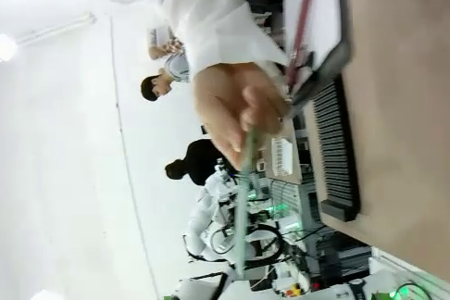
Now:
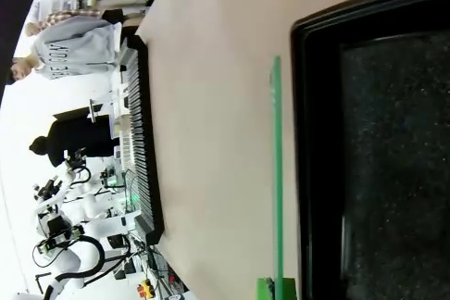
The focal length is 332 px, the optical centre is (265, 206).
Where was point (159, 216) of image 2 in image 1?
[356, 193]
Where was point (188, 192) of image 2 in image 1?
[408, 154]
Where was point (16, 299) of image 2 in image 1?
[188, 284]
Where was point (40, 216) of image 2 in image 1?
[220, 204]
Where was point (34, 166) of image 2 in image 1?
[168, 183]
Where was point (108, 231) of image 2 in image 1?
[262, 235]
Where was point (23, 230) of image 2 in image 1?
[158, 244]
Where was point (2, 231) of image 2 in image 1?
[135, 245]
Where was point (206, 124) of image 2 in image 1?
[436, 85]
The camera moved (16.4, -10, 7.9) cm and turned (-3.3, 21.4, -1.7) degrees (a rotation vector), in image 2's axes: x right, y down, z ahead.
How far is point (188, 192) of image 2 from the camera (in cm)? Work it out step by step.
In image 1: (408, 154)
Lens distortion: too large to triangulate
Depth ≈ 52.2 cm
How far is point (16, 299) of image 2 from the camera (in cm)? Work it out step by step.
In image 1: (188, 284)
Lens distortion: too large to triangulate
Depth ≈ 81.0 cm
